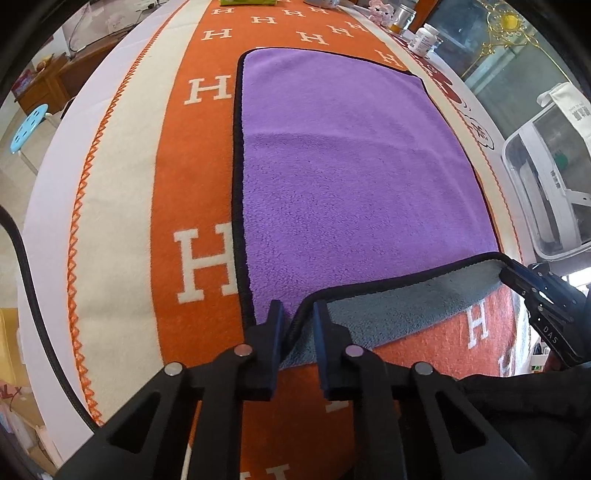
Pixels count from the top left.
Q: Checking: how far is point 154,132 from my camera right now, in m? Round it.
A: It's 0.15 m away.
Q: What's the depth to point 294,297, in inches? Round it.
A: Approximately 5 in.
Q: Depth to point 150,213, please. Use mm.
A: It's roughly 132 mm from the lens.
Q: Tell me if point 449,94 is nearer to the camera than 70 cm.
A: yes
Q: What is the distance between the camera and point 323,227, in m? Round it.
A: Roughly 0.15 m.
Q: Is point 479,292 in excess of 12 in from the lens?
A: no
